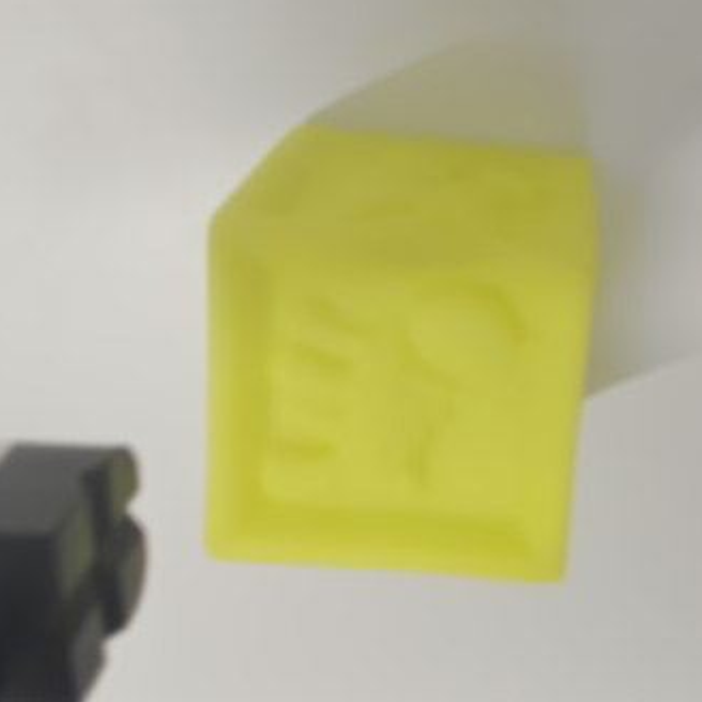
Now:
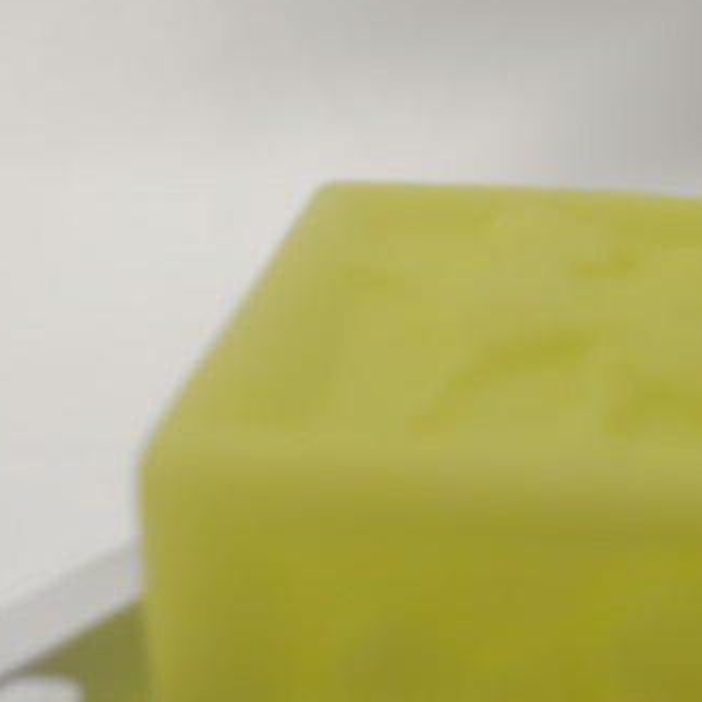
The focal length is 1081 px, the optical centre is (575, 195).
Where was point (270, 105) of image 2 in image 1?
[101, 191]
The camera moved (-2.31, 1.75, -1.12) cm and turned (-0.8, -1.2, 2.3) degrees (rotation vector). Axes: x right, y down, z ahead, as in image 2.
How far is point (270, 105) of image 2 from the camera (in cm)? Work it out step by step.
In image 1: (101, 191)
Lens distortion: small
Without the rotation = (101, 191) rotated by (0.8, 1.2, -2.3) degrees = (128, 194)
Disparity in x = 128 - 270 = -142 px
Pixels from centre = 128 - 575 = -447 px
Depth = (focal length * move right - pixels from centre * move ahead) / disparity = (1081 * (-2.31) - (-447) * (-1.12)) / (-142) = (-2497.11 - 500.64) / (-142) = -2997.75 / (-142) = 21.1 cm
